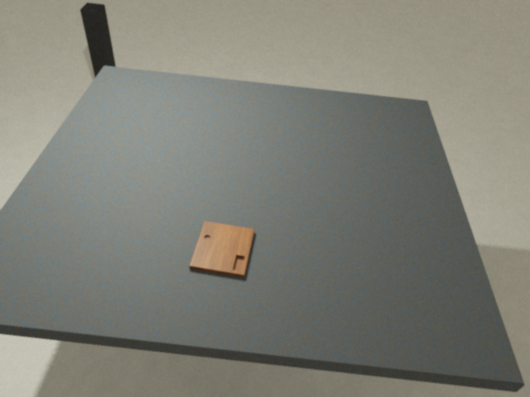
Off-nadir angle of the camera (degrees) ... 45°
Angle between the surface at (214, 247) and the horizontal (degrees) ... 0°
